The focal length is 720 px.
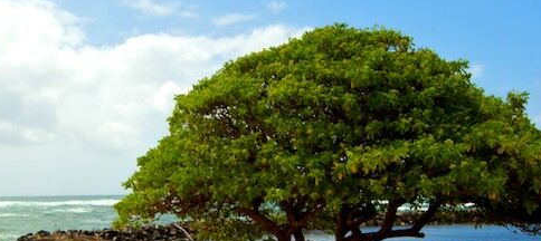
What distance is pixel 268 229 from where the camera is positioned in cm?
1931

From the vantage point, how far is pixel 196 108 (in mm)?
18359

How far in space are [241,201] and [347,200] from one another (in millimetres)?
2503

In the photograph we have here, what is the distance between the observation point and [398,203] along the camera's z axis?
17379mm

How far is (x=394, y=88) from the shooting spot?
17470 mm

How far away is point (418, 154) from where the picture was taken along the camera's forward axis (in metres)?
15.5

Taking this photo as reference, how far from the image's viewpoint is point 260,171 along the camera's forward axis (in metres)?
17.0

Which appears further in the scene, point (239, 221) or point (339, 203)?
point (239, 221)

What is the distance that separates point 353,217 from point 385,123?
3.60 metres

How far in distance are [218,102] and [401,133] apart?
4.54m

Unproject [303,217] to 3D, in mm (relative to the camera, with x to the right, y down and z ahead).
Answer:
(810, 2474, 18740)

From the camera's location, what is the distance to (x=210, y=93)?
1783 centimetres

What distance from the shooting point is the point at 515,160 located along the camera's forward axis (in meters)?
16.2

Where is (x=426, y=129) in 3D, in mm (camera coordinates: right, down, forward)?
(3383, 215, 16673)

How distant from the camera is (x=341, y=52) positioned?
60.8 feet

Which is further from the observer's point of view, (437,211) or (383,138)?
(437,211)

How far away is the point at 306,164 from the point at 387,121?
2.19 meters

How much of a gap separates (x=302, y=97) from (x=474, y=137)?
3.70 meters

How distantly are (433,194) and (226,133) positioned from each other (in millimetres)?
5273

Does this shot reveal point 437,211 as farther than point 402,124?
Yes

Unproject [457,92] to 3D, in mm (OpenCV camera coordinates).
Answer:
(4391, -675, 18137)
